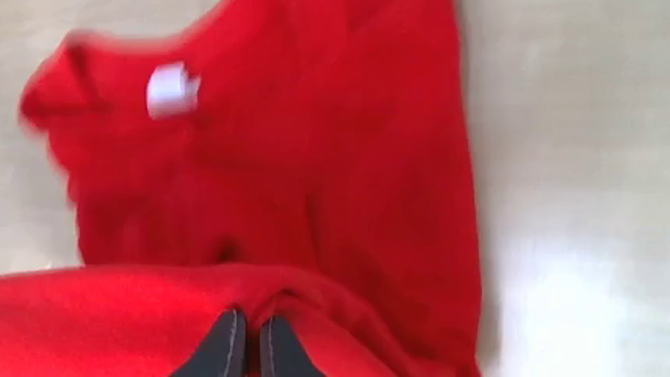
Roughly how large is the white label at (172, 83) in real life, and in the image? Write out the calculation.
True size ≈ 2.5 cm
Edges: (172, 64), (172, 113)
Apparent size = 113 - 64 = 49 px
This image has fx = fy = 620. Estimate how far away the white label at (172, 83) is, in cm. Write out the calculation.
Depth = focal length × true size / apparent size = 620 × 2.5 / 49 = 31.6 cm
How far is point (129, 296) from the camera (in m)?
0.18
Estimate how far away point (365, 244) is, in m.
0.29
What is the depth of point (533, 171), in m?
0.25
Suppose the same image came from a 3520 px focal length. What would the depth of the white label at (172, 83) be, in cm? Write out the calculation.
Depth = focal length × true size / apparent size = 3520 × 2.5 / 49 = 179.6 cm
